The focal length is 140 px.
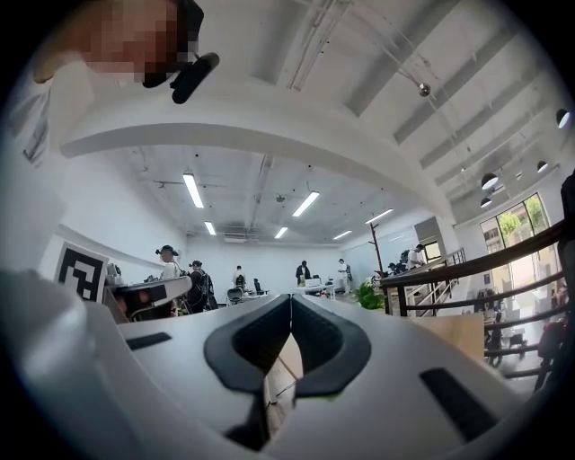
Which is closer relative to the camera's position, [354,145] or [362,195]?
[354,145]

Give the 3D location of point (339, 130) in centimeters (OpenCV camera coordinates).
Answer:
(61.9, -123.7, 144.6)

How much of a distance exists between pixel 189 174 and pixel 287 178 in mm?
2488

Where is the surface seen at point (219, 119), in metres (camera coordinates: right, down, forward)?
(-0.565, -0.869, 0.843)

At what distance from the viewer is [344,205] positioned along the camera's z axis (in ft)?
17.68

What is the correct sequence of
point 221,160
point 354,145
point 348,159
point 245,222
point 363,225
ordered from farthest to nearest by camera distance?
point 363,225
point 245,222
point 221,160
point 354,145
point 348,159

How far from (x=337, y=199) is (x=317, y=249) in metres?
3.34

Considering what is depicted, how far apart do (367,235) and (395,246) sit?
1.61m

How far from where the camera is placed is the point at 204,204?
404.9 cm

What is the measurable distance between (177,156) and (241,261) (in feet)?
16.20

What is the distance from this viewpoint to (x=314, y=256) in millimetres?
7282

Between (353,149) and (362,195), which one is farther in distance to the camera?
(362,195)

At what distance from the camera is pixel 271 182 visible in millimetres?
3830

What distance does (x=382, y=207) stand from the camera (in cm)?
560.3

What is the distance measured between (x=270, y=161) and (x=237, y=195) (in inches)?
63.36

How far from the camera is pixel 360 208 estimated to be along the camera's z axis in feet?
18.79

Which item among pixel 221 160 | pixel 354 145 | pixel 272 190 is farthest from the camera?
pixel 272 190

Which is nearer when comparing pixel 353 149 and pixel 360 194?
pixel 353 149

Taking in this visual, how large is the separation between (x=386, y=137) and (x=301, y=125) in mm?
2755

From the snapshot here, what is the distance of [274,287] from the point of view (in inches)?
242.24

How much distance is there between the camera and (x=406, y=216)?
4609mm

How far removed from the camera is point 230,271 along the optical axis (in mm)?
5770

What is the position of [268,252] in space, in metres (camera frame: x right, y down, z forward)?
(-1.084, 1.214, 6.573)
